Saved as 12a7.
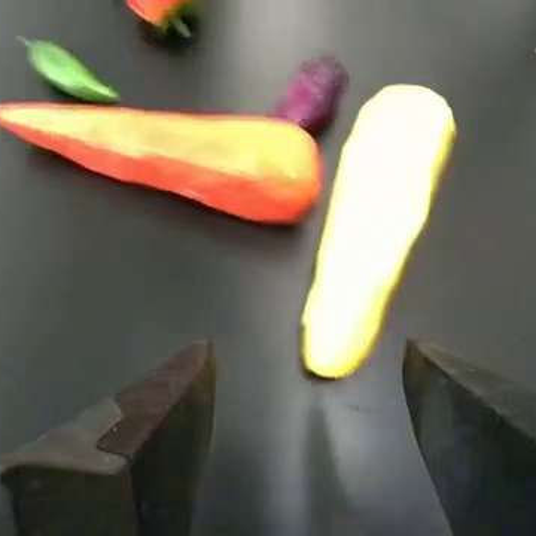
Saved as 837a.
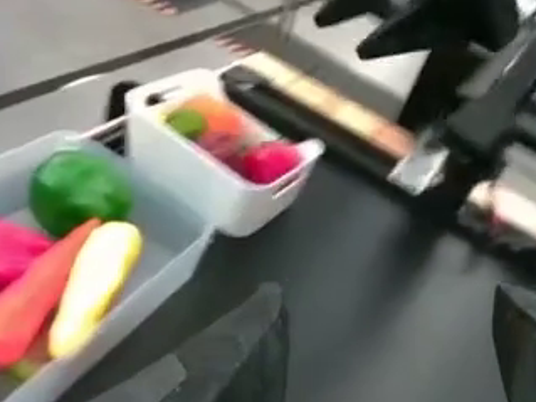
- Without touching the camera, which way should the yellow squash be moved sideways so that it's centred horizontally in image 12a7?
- Left
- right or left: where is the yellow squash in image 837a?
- Left
